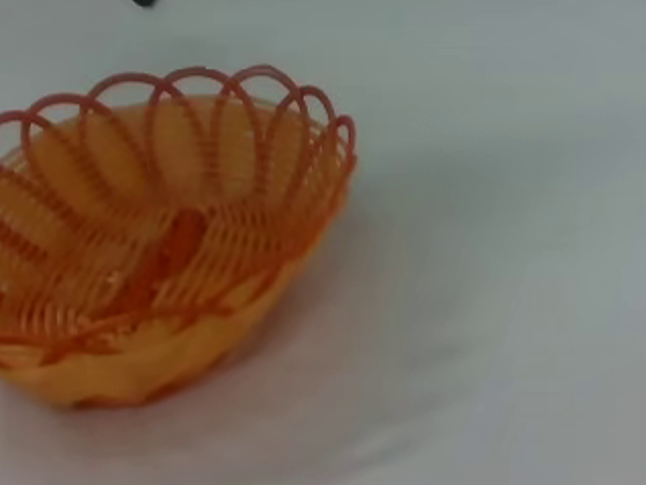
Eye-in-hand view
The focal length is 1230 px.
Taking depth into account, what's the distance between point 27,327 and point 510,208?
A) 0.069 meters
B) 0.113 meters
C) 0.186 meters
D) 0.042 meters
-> C) 0.186 meters
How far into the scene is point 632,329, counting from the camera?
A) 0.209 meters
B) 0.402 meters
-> B) 0.402 meters
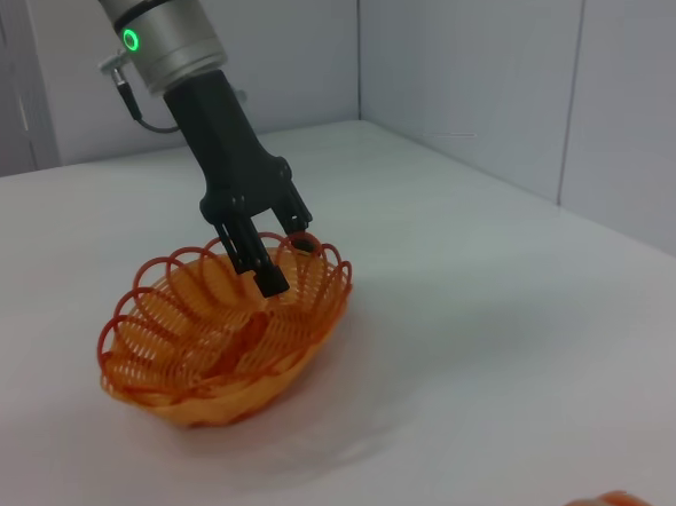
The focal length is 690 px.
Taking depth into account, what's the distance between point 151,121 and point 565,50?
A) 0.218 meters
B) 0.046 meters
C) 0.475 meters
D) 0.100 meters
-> C) 0.475 meters
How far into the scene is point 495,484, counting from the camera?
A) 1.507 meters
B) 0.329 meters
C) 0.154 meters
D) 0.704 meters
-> B) 0.329 meters
